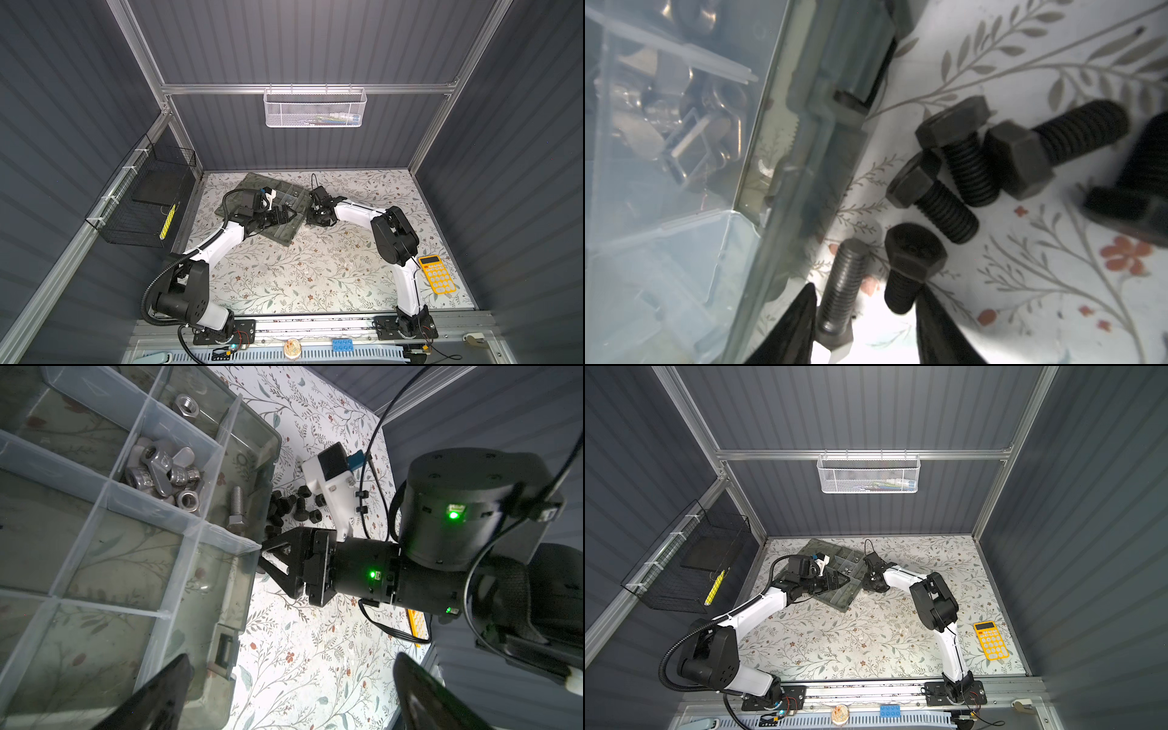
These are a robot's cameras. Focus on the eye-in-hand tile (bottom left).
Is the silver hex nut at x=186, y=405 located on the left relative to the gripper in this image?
yes

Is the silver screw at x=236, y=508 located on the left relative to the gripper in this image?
yes

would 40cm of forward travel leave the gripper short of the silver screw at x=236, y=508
no

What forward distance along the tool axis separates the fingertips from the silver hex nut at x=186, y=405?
21.0cm

